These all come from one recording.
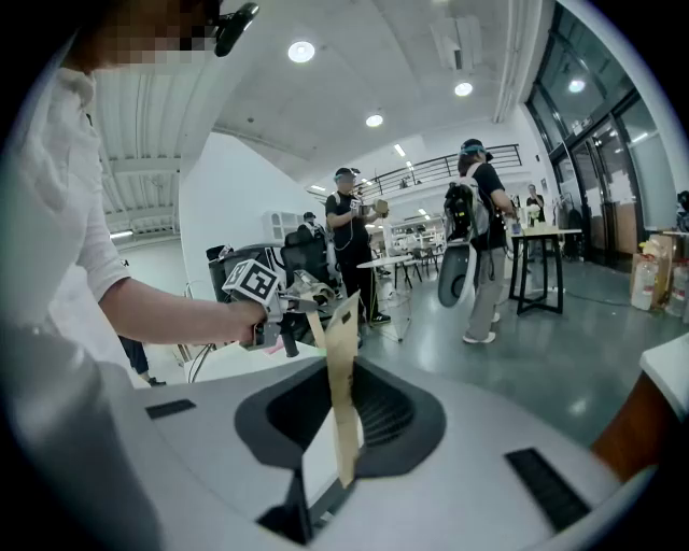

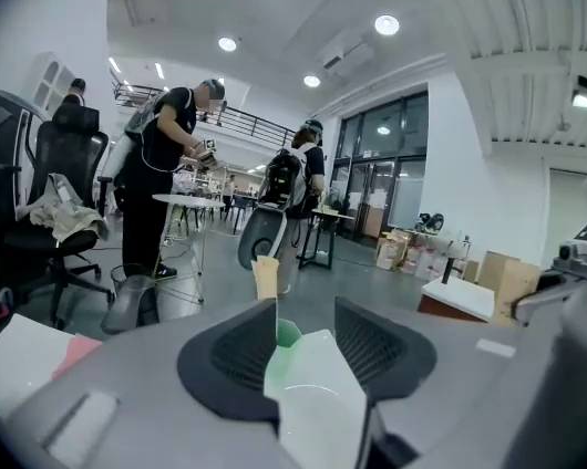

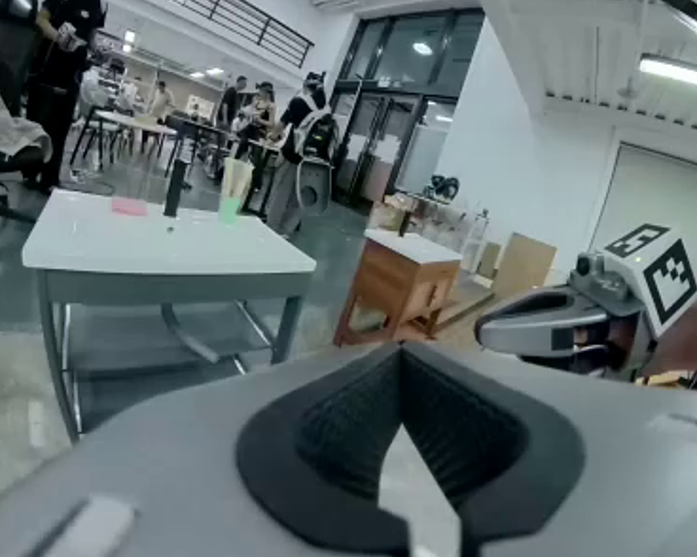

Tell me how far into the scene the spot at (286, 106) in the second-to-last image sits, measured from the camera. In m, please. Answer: 5.50
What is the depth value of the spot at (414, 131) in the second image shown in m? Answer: 3.09
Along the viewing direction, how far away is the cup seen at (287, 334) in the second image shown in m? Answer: 0.27
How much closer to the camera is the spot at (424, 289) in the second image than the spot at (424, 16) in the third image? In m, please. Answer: 3.28
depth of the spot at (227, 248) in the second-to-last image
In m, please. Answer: 2.24
